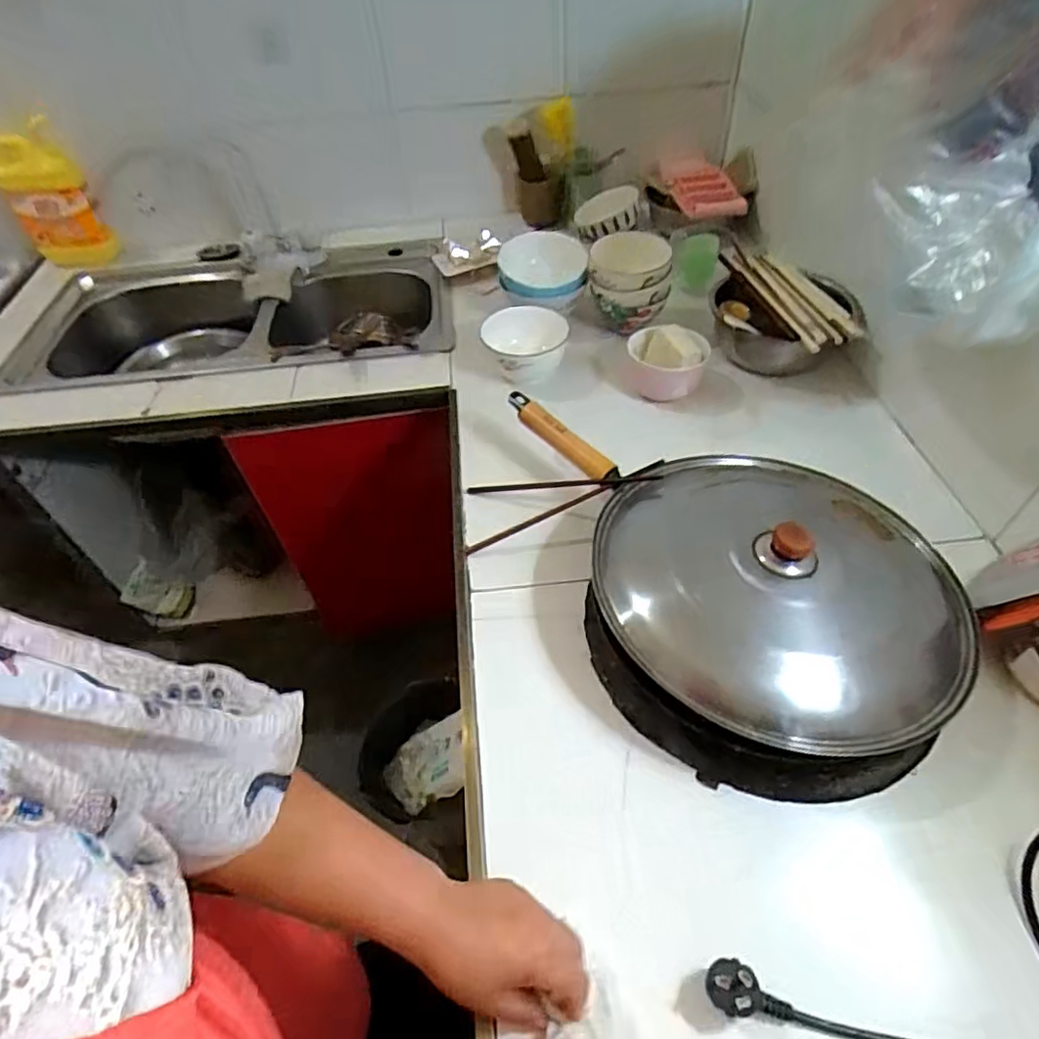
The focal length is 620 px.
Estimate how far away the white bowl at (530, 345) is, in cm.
90.8
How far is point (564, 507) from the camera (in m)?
0.71
